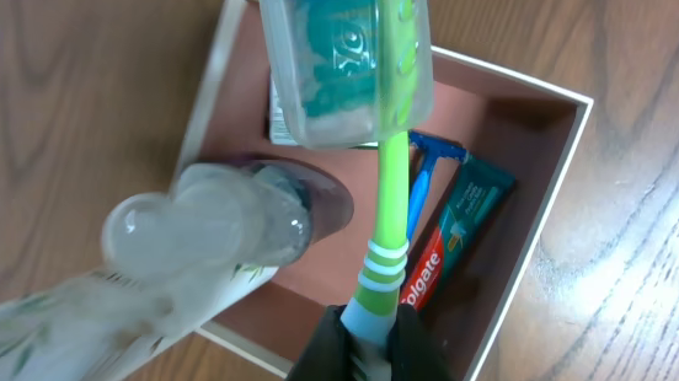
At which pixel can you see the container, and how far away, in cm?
(554, 182), 17.8 cm

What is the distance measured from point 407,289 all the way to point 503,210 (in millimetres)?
84

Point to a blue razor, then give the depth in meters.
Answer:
(426,175), 0.266 meters

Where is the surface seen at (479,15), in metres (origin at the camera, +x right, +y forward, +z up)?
(0.094, 0.262, 0.118)

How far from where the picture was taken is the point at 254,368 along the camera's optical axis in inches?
13.14

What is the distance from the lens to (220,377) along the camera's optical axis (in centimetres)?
34.4

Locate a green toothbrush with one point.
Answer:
(391,196)

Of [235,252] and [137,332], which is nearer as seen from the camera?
[137,332]

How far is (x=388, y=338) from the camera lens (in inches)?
3.24

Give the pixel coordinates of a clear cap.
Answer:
(212,226)

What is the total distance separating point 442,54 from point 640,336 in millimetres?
228

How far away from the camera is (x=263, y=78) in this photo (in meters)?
0.269

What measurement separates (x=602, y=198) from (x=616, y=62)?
0.287ft

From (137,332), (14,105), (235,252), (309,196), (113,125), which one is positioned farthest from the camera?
(14,105)

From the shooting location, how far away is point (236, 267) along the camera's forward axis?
21.9 cm

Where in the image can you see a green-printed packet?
(285, 123)

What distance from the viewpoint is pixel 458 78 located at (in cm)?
23.2

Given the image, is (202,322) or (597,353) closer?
(202,322)

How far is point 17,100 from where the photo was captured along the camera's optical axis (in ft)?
1.247

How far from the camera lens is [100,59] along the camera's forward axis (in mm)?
351

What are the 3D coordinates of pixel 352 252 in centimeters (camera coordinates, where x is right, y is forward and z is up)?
(1.0, 30.1, -4.7)

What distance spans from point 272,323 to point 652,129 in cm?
27.5
